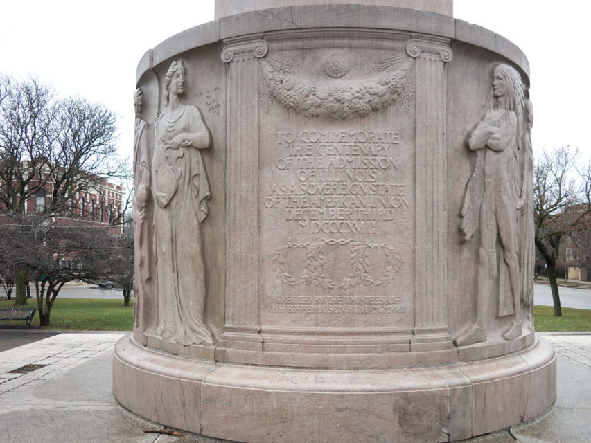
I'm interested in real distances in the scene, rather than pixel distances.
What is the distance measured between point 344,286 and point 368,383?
3.33 feet

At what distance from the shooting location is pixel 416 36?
5979 mm

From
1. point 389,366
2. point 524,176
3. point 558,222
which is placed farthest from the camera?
point 558,222

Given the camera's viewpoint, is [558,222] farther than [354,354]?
Yes

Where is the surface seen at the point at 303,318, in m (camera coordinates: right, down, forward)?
(0.08, 1.02, 5.82)

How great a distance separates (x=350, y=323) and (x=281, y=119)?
2327 millimetres

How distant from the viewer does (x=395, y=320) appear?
581 cm

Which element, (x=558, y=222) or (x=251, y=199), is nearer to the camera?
(x=251, y=199)

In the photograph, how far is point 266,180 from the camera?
6.01 m

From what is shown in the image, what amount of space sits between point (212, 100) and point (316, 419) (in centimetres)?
369

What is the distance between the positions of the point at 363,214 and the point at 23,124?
27.5 m

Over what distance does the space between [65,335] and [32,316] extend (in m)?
7.07

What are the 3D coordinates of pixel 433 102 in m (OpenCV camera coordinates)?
(1.53, -1.32, 6.02)

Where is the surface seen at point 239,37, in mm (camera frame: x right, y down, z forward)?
(-622, -2043, 6124)

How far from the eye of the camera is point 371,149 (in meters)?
5.90

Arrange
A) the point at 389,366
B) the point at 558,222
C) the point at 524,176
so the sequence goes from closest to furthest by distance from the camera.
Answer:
the point at 389,366 < the point at 524,176 < the point at 558,222

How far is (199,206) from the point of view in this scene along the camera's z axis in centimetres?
631

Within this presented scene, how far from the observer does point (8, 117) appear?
93.6ft

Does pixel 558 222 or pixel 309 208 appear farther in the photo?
pixel 558 222

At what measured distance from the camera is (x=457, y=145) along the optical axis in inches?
246

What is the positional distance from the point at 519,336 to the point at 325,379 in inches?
107

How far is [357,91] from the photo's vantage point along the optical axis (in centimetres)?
584

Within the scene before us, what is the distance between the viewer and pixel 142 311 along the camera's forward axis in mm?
7118
